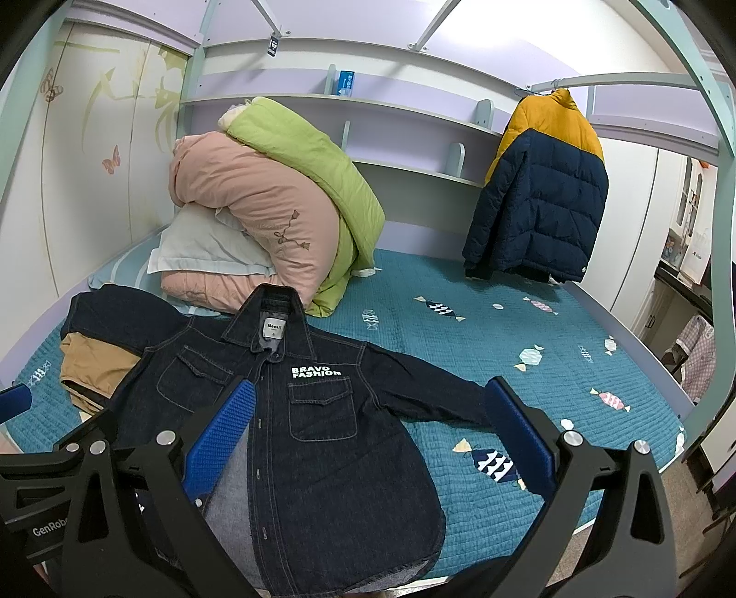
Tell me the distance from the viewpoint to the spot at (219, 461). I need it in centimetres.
Close to 7 centimetres.
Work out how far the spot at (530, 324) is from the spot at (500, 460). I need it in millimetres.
592 millimetres
